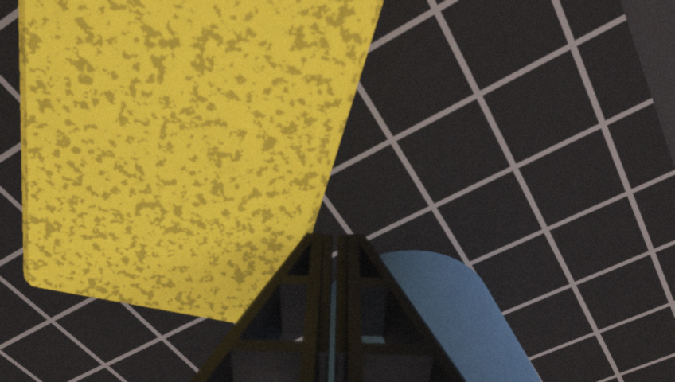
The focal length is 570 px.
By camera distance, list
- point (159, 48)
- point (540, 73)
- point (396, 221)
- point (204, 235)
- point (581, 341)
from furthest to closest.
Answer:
point (581, 341) → point (396, 221) → point (540, 73) → point (204, 235) → point (159, 48)

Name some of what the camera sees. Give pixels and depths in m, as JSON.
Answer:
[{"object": "sponge", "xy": [180, 142], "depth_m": 0.114}]

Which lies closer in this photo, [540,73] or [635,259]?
[540,73]

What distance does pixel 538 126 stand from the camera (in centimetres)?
15.6

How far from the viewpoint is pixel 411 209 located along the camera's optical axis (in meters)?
0.17

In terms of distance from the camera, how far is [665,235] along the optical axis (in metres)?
0.18

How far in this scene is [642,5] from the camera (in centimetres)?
14.0

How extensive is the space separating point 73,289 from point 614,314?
16.8 centimetres

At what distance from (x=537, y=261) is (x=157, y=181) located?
12.1 centimetres

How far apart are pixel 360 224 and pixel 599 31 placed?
8.2 centimetres

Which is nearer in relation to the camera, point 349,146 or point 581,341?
point 349,146

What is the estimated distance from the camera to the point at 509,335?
15.5 cm

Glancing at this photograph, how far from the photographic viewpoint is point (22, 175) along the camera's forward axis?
119mm

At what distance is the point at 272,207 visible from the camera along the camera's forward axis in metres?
0.12

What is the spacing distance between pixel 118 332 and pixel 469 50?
0.475 ft

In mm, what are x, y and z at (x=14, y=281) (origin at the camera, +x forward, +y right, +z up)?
(181, -102, -29)

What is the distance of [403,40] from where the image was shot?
5.61 inches

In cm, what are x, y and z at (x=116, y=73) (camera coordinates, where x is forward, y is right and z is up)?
(10.6, -4.1, 2.2)
